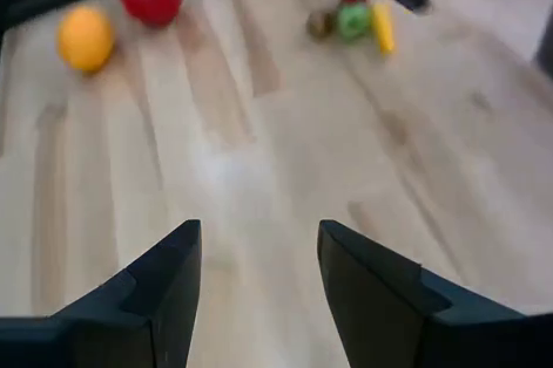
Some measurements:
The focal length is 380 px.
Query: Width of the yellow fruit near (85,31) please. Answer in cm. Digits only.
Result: 5.5
